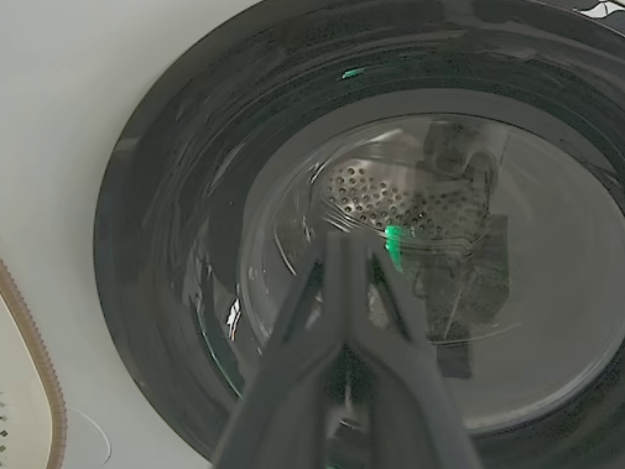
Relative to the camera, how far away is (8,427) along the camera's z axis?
1.762 ft

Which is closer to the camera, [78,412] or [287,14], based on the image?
[287,14]

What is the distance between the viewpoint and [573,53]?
30.6 centimetres

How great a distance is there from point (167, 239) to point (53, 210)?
103 millimetres

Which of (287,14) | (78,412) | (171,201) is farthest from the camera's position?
(78,412)

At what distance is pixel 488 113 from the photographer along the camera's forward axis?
360 mm

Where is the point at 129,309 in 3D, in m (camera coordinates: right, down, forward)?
(-0.129, 0.052, 0.456)

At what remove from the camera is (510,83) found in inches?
13.25

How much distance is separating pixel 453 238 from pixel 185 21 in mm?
255

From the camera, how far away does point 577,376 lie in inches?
18.70

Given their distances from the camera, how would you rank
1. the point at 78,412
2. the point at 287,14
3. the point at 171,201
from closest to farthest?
1. the point at 287,14
2. the point at 171,201
3. the point at 78,412

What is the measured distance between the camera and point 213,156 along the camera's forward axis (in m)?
0.378

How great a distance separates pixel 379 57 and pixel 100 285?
0.831ft

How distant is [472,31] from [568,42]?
2.00 inches

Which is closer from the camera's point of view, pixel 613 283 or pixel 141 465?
pixel 613 283

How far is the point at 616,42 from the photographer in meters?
0.294

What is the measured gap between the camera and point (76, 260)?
1.601 feet

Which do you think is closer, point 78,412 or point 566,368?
point 566,368

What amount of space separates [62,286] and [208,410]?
150 mm

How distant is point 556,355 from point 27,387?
0.421 meters

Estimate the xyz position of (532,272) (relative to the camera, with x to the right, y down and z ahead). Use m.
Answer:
(0.168, 0.030, 0.464)

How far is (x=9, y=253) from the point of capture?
1.628 ft

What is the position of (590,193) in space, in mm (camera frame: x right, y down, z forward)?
(183, -26, 391)
